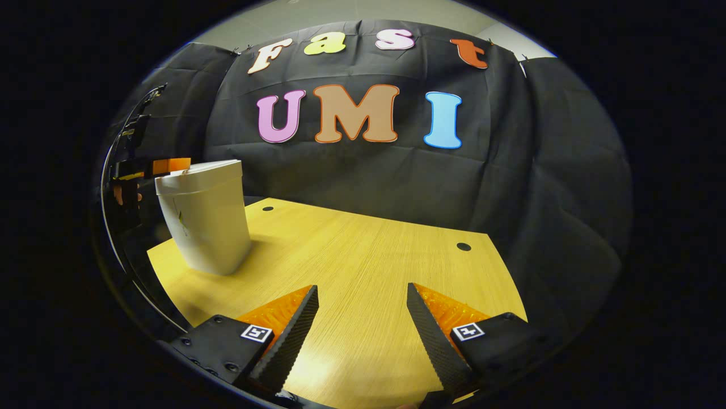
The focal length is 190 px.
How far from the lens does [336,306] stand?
331mm

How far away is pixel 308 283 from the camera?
0.389 meters

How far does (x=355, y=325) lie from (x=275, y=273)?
0.778 ft

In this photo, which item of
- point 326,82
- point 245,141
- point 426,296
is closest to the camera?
point 426,296

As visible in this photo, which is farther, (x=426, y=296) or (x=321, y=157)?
(x=321, y=157)

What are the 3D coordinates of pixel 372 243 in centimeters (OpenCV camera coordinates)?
(5.0, 7.2, 57.5)

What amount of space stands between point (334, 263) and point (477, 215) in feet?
2.189

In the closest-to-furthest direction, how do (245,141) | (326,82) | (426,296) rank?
(426,296), (326,82), (245,141)

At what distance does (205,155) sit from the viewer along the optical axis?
73.3cm

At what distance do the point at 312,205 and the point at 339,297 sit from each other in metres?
0.608

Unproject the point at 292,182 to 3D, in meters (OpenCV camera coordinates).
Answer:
(-0.319, -0.225, 0.869)

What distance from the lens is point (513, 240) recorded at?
69.0 cm

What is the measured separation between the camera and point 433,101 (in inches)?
22.77

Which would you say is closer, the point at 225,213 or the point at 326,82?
the point at 225,213

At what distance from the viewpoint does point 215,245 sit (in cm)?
33.0

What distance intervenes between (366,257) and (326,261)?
108mm

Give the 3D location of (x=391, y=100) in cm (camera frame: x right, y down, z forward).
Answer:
(14.3, -57.9, 61.7)

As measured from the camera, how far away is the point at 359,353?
230 mm

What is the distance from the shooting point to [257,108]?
2.253 feet

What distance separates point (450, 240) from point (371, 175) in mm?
439

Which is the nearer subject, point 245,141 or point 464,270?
point 464,270

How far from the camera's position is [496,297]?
12.92 inches

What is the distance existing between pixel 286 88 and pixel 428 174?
84.2cm
